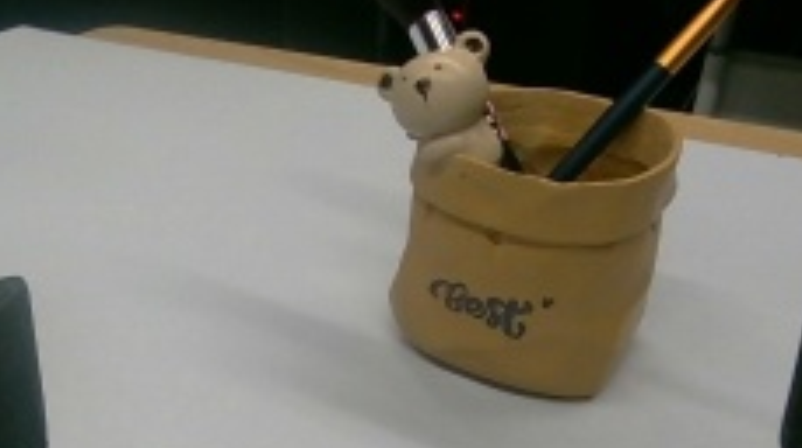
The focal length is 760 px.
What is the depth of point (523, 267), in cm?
21.5
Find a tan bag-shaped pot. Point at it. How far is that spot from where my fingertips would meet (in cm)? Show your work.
Where the fingertips would meet: pixel (401, 316), depth ≈ 11.2 cm
Tan bag-shaped pot: pixel (520, 285), depth ≈ 21.9 cm
Forward = object depth - fingertip depth = 21.9 - 11.2 = 10.7 cm
Right of the fingertips ≈ 4.2 cm
Down from the fingertips ≈ -0.3 cm
Total distance = √(forward² + right² + down²) = √(10.7² + 4.2² + (-0.3)²) = 11.5 cm
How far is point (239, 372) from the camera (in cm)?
26.1
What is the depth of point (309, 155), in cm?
41.2
